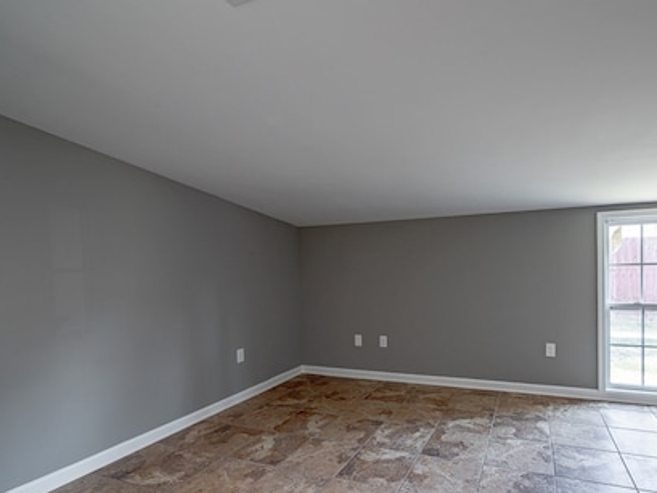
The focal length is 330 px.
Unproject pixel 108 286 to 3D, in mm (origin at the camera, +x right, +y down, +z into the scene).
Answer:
(-1396, 305, 2652)

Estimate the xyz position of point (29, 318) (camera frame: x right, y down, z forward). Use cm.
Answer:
(-160, 44, 230)

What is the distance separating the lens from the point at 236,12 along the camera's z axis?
1.26 m

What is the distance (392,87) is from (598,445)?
2.67 meters

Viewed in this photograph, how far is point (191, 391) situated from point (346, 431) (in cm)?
138

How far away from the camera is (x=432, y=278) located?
362 cm

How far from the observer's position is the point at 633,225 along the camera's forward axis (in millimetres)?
2697

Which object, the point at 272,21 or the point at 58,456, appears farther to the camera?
the point at 58,456

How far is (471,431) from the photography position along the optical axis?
2305 millimetres

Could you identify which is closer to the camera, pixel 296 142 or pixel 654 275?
pixel 296 142

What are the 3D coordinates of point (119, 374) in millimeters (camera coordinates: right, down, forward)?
(-1369, 925, 2650)

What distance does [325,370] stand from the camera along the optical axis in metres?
4.23

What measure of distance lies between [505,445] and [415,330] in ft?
5.63

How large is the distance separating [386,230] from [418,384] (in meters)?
1.84

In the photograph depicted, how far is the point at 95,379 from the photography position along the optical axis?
252 cm

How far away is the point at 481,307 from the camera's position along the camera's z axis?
3318 mm

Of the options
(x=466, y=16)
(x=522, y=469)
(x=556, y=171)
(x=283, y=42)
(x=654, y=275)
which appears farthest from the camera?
(x=654, y=275)

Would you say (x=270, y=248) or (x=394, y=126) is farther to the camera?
(x=270, y=248)

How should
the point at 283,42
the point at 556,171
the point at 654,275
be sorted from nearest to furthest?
the point at 283,42, the point at 556,171, the point at 654,275

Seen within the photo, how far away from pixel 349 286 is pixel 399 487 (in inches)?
100

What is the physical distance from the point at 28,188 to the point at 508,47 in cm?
261

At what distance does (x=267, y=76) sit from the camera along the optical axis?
1.57 meters

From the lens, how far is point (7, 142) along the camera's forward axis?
2333mm
